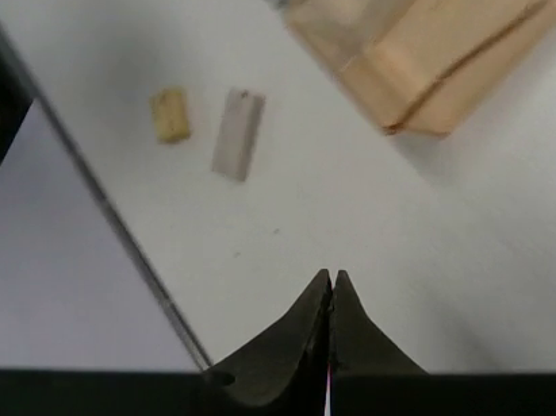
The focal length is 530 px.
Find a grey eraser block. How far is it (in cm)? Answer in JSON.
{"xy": [244, 107], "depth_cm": 32.0}
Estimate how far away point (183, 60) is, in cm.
35.6
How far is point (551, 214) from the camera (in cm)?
24.8
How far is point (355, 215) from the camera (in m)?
0.30
